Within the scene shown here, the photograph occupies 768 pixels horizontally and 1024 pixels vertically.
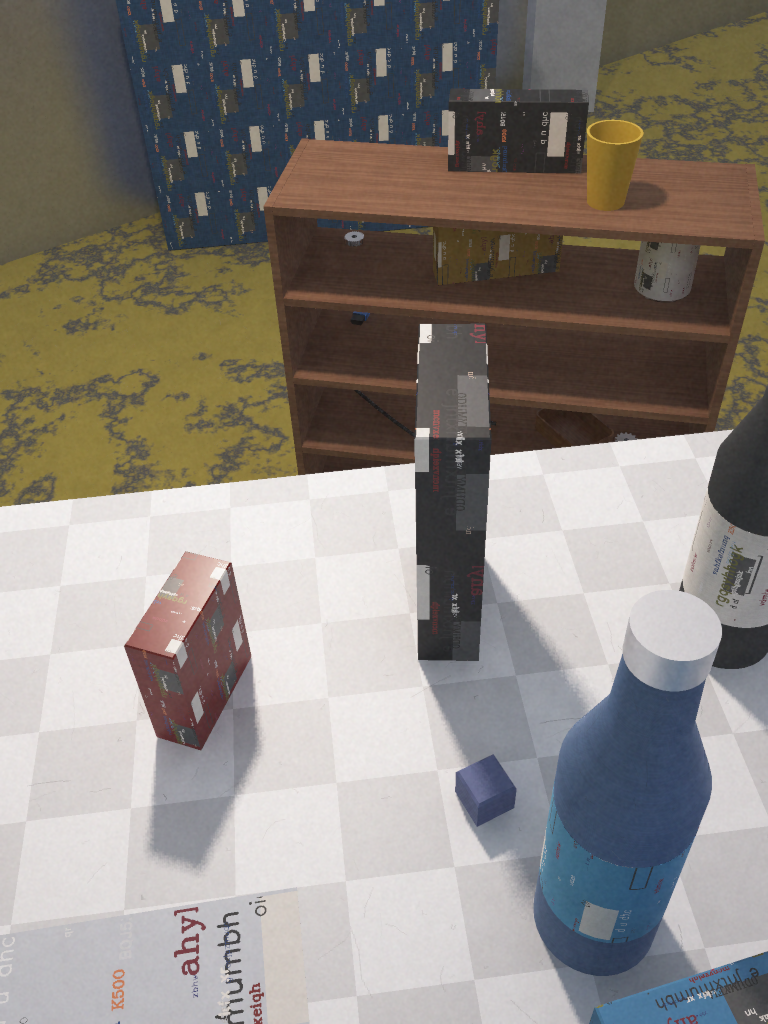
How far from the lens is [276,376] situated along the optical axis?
2.116m

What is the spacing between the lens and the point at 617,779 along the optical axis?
36.8cm

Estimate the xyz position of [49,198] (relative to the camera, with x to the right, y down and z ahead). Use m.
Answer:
(-0.823, -0.771, 2.445)

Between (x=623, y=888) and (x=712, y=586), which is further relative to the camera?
(x=712, y=586)

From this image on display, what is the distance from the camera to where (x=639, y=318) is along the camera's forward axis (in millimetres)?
1281

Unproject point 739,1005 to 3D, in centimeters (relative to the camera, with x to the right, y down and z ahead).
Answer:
(11.3, 15.7, 31.7)

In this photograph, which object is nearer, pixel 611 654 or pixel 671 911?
pixel 671 911

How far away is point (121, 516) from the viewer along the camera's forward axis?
702 millimetres

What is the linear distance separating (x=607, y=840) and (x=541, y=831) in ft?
0.490

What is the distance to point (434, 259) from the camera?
4.433 ft

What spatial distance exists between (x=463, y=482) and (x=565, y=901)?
200 millimetres

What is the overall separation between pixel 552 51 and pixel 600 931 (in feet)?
9.334

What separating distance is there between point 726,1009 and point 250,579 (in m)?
0.410

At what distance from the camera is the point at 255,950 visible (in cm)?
48.7

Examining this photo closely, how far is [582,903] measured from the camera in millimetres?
427

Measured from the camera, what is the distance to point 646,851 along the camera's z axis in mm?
382

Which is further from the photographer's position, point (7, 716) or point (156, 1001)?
point (7, 716)
